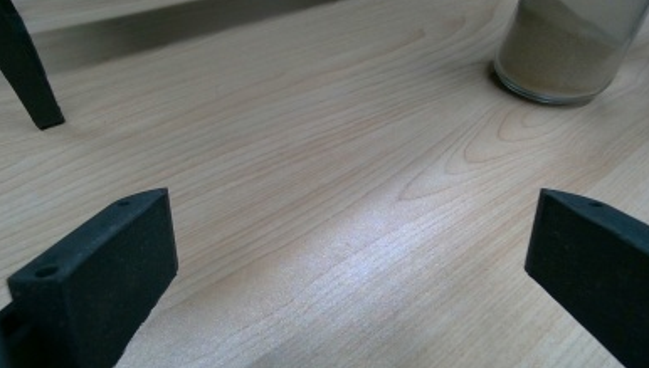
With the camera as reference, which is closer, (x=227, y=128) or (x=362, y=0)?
(x=227, y=128)

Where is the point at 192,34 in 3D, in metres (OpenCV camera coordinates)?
(-0.090, -0.102, 0.243)

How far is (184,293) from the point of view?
117mm

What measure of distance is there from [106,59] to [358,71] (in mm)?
154

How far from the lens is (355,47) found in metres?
0.241

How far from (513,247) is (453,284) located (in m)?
0.030

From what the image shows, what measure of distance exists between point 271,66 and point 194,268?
0.457 ft

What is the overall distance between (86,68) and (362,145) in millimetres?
169

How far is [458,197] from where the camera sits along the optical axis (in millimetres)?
151

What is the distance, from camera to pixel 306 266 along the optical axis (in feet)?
0.412

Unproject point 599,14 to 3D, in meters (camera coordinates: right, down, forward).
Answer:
(0.126, -0.078, 0.170)

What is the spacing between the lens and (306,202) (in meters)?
0.146

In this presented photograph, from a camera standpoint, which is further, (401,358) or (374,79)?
(374,79)

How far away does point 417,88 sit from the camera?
0.697ft

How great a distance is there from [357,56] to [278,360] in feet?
0.620

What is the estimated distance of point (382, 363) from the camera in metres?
0.104

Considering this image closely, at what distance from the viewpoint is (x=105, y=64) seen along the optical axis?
212 millimetres

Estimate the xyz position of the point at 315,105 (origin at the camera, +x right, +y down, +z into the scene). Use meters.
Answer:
(-0.005, -0.042, 0.194)

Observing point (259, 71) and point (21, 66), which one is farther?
point (259, 71)

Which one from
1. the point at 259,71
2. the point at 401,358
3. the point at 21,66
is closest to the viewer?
the point at 401,358

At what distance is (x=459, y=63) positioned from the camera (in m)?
0.236

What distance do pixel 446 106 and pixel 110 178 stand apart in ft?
0.553

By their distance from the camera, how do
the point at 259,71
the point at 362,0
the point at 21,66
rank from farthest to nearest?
the point at 362,0 > the point at 259,71 > the point at 21,66
